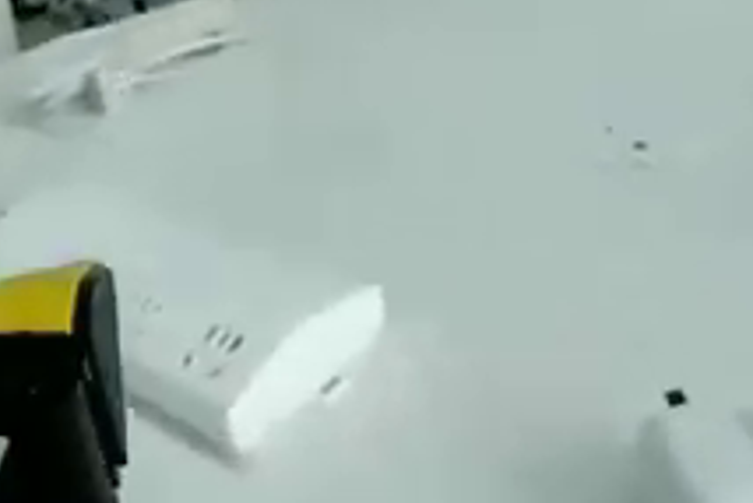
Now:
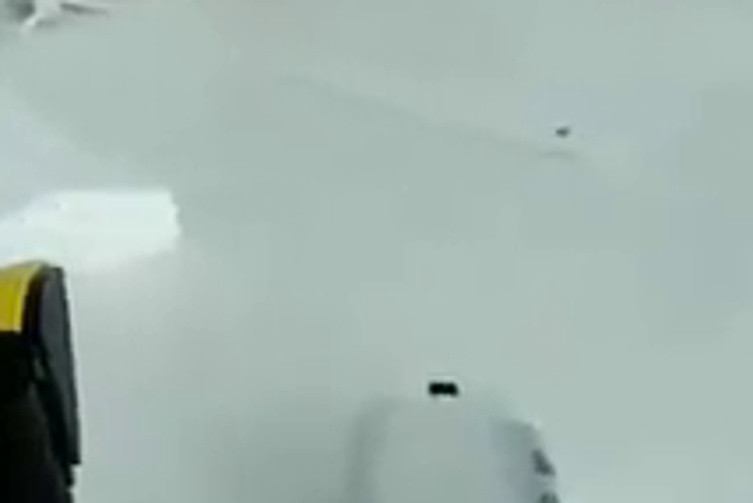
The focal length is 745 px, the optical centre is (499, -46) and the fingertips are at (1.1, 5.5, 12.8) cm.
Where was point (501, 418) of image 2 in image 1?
[733, 408]
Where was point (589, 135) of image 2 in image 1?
[660, 143]
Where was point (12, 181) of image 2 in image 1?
[253, 318]
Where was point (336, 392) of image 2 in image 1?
[574, 417]
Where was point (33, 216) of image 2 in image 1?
[287, 350]
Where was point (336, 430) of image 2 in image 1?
[608, 446]
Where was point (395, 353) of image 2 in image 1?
[600, 374]
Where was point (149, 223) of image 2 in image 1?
[363, 320]
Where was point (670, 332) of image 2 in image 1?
out of view
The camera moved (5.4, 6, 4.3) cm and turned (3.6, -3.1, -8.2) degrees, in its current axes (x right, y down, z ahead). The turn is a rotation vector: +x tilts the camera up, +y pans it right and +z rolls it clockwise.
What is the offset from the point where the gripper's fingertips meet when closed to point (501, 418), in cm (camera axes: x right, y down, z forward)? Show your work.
In image 1: (733, 408)
Lens distortion: too large to triangulate
Estimated depth ≈ 11.7 cm
Right of the camera ≈ 0.0 cm
Down from the camera ≈ 8.5 cm
From the fingertips = (right, down, depth) - fingertips = (0.0, 8.5, 11.7) - (1.1, 5.5, 12.8) = (-1.1, 3.0, -1.1) cm
Is that point where the fingertips would close? no
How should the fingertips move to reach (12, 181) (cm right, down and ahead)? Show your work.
In image 1: (253, 318)
Lens distortion: too large to triangulate
Estimated depth ≈ 18.8 cm
Right of the camera ≈ -15.2 cm
Down from the camera ≈ 7.1 cm
From the fingertips = (right, down, depth) - fingertips = (-15.2, 7.1, 18.8) - (1.1, 5.5, 12.8) = (-16.3, 1.6, 6.0) cm
Is that point where the fingertips would close? no
